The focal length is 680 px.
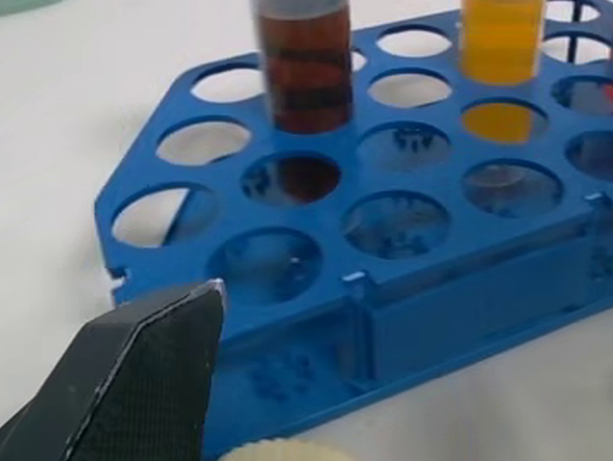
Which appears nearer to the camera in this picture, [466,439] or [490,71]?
[466,439]

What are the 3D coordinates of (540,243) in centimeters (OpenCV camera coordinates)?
(6.1, 0.3, 17.3)

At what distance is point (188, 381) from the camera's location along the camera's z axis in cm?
8.9

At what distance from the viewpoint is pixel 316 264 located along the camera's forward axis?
171mm

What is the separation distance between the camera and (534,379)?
18.3 cm

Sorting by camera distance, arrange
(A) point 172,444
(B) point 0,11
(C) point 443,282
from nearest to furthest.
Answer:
(A) point 172,444 < (C) point 443,282 < (B) point 0,11

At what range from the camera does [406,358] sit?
182 millimetres

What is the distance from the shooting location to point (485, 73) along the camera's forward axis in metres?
0.225

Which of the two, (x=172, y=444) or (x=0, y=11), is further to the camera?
(x=0, y=11)

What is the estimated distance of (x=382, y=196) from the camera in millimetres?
186

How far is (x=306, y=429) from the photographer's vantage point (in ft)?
0.590

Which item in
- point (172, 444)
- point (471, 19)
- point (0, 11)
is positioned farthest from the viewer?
point (0, 11)

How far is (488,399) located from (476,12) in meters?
0.122

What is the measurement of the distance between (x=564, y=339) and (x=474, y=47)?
3.93 inches

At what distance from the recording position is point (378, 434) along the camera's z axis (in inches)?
6.96

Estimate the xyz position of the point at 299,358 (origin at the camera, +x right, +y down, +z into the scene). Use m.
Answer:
(-0.002, 0.036, 0.192)

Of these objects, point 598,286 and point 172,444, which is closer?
point 172,444

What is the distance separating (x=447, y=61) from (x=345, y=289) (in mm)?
118

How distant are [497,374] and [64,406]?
143 millimetres

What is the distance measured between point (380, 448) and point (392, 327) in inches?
1.23

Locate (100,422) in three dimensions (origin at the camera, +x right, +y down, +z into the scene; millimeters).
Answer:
(-19, 18, 68)

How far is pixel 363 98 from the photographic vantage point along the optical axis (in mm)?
225
